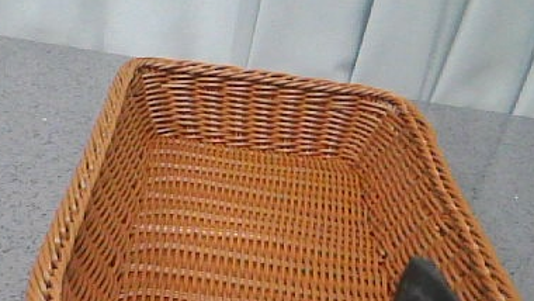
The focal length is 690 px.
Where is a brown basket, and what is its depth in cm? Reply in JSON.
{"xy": [274, 241], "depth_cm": 46.6}
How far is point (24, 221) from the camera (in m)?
0.46
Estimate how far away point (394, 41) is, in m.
0.73
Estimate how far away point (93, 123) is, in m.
0.60
